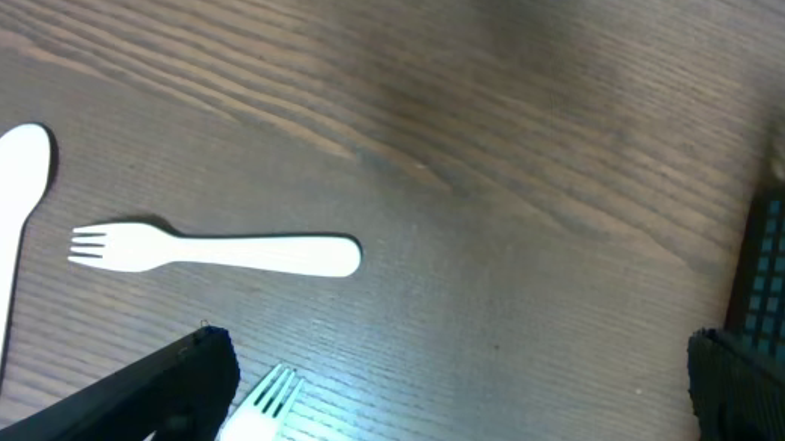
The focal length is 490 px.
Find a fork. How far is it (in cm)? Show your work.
Location: (132, 248)
Endpoints: (72, 243), (360, 262)
Apparent size = √((360 - 72)² + (262 - 243)²) = 289 px
True size ≈ 16.1 cm
Distance = focal length × true size / apparent size = 490 × 16.1 / 289 = 27.3 cm
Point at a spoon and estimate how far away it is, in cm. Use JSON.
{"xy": [15, 168], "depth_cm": 27.4}
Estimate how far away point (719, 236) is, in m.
0.322
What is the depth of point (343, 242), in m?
0.289
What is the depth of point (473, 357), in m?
0.292
